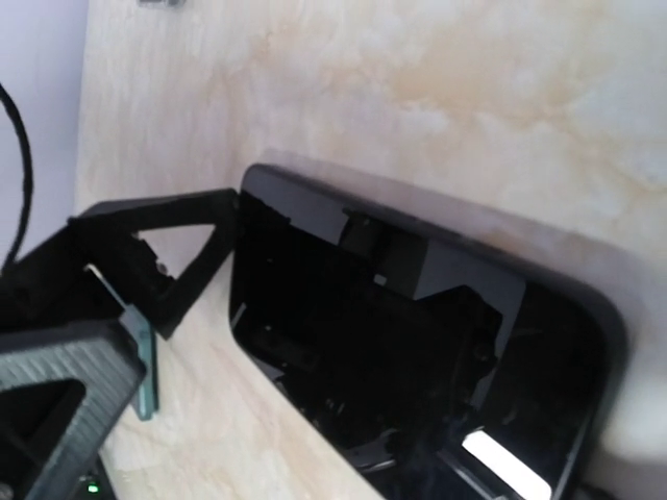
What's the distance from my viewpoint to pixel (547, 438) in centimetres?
9.2 cm
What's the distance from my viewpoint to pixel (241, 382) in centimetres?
22.2 cm
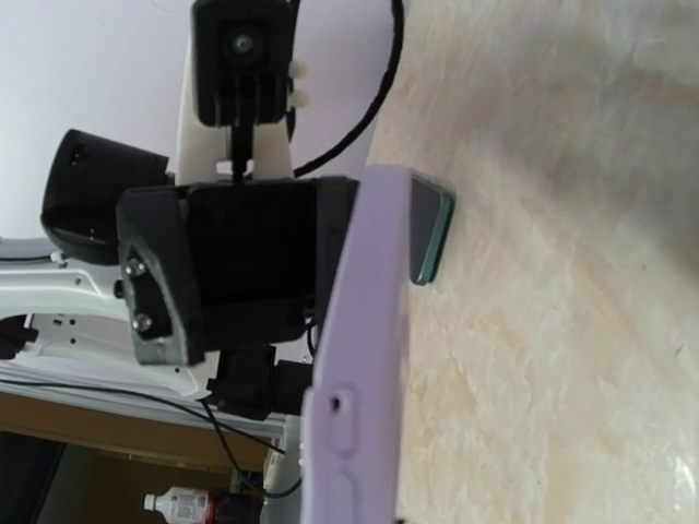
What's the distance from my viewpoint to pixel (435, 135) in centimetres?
45.6 cm
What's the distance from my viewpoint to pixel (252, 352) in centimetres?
61.3 cm
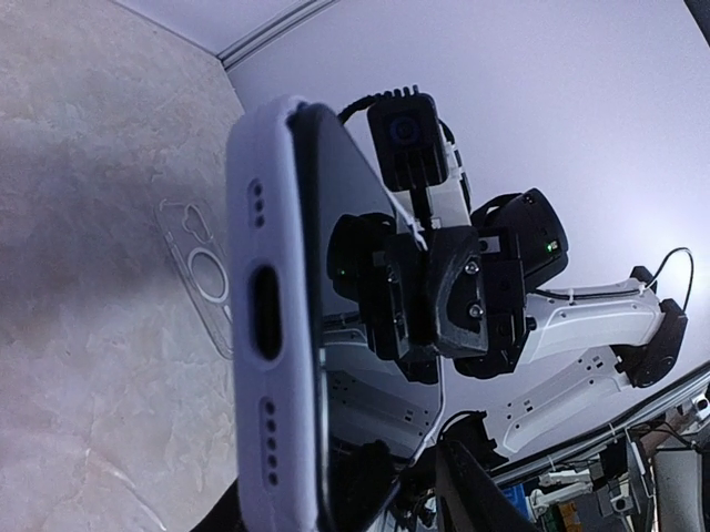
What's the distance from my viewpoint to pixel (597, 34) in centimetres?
53.5 cm
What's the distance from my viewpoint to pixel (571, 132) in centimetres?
58.2 cm
